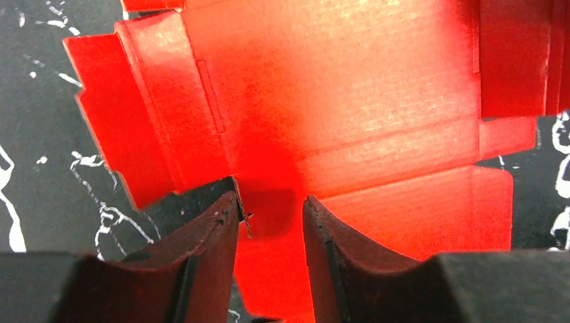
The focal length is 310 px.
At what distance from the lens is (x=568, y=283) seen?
0.108 ft

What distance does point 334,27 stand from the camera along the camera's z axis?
142 mm

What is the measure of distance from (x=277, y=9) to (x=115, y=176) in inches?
4.44

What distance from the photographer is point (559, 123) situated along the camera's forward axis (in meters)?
0.207

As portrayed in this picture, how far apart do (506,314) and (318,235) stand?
0.068 m

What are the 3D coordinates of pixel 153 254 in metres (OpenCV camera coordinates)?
(-0.033, 0.023, 0.075)

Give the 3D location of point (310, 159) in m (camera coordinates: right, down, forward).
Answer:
(0.013, -0.001, 0.161)

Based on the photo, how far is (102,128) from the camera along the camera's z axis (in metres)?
0.121

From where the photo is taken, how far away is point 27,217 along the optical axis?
149 mm

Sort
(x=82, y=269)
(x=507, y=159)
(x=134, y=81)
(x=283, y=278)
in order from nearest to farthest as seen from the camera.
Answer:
1. (x=82, y=269)
2. (x=134, y=81)
3. (x=283, y=278)
4. (x=507, y=159)

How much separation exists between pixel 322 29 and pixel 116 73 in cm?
9.1

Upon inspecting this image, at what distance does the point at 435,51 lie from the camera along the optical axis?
15.2 cm

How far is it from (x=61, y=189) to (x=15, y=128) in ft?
0.111

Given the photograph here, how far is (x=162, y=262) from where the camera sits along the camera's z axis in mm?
68

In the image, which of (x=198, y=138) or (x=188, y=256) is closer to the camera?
(x=188, y=256)

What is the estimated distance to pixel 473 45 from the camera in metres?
0.154

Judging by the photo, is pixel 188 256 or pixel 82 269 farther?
pixel 188 256

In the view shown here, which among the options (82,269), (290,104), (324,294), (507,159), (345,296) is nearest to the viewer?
(82,269)

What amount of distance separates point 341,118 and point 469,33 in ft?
0.241

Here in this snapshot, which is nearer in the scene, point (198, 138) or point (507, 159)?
point (198, 138)

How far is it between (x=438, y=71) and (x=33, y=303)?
17.2cm

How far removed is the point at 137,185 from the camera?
134mm

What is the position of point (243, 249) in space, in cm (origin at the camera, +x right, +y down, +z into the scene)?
(-2.4, 5.0, 17.5)
